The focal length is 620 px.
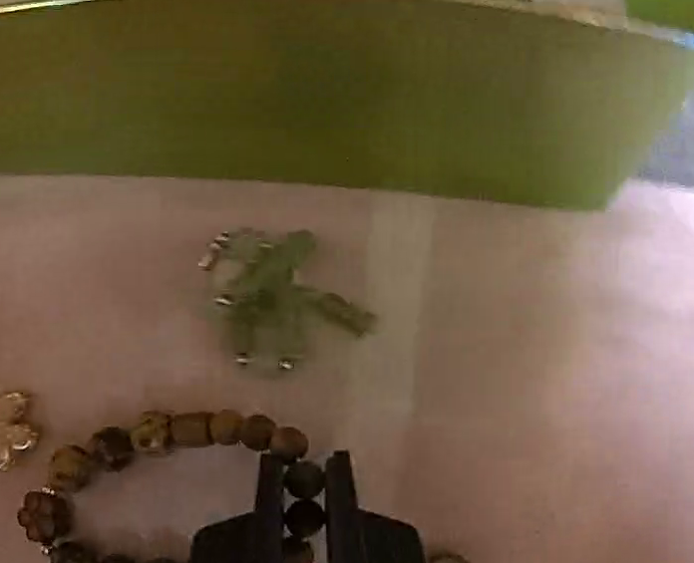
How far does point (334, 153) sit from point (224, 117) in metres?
0.03

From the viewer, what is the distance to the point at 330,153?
5.61 inches

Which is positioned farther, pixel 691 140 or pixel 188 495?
pixel 691 140

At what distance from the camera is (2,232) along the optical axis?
15.7cm

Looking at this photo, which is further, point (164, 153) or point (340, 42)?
point (164, 153)

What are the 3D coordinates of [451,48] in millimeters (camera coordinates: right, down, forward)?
(19, -41, 101)

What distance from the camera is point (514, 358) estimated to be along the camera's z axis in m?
0.14

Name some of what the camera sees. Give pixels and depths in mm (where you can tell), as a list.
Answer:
- dark brown bead bracelet [120, 455]
- green box [219, 97]: 122 mm

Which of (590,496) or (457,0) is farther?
(590,496)

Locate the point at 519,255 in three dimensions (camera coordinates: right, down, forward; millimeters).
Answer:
(44, -7, 152)

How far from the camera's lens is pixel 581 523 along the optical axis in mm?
131

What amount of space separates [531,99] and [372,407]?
0.08 meters

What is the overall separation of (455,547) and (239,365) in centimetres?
6.7

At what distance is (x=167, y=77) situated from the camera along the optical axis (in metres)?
0.12

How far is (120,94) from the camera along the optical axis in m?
0.12

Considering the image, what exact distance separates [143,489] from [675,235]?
0.15 m

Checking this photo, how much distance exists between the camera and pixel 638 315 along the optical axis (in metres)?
0.15

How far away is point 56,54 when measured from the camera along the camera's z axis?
0.349ft
